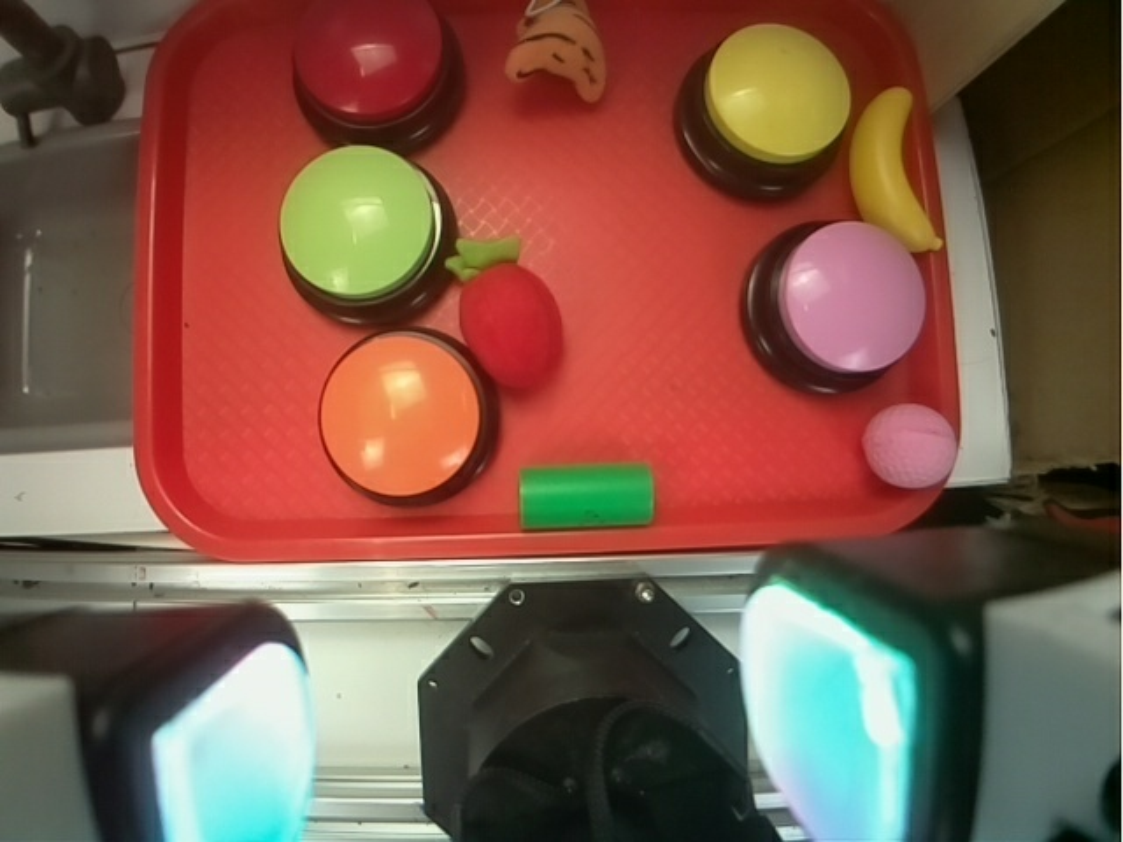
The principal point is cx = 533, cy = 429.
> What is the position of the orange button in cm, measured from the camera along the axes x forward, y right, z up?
(26.3, -5.9, 0.7)
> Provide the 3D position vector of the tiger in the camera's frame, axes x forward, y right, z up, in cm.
(26.2, 1.2, 17.7)
